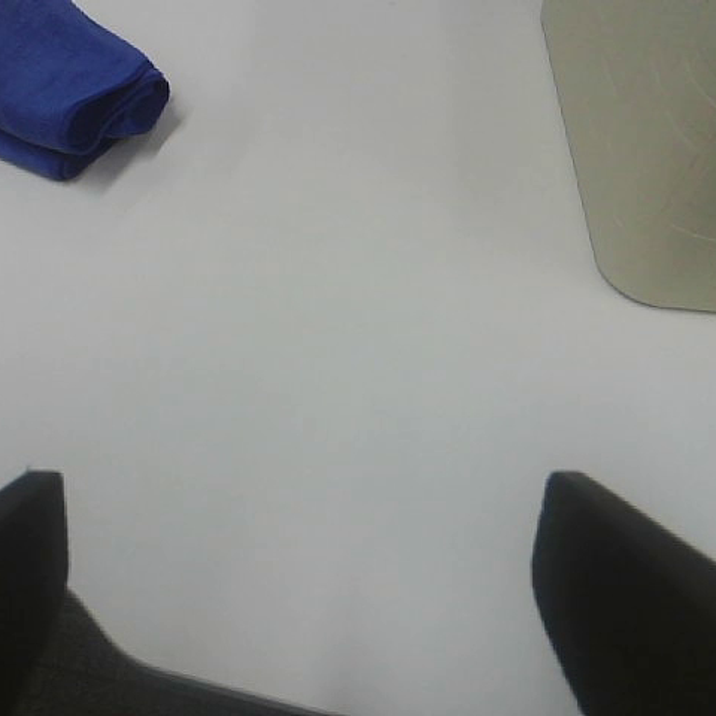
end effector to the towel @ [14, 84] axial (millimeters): 368
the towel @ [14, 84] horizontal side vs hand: left
